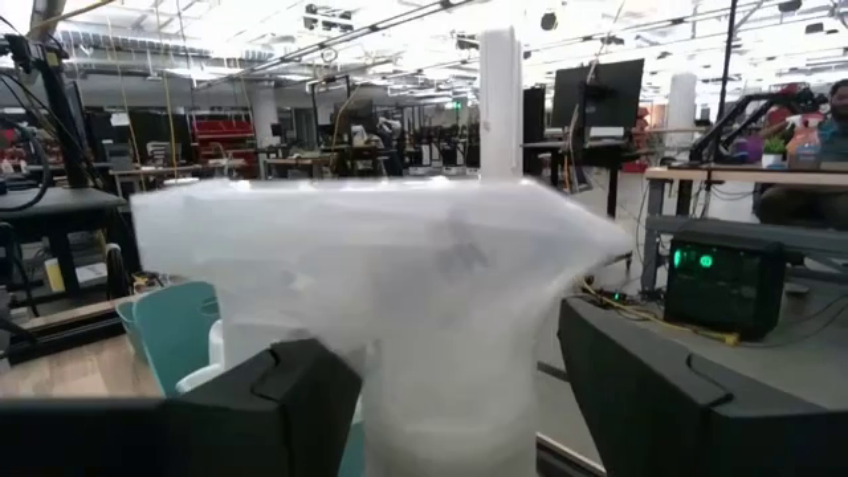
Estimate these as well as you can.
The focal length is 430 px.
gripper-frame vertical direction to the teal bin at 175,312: Down.
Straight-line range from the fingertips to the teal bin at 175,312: 427 millimetres.
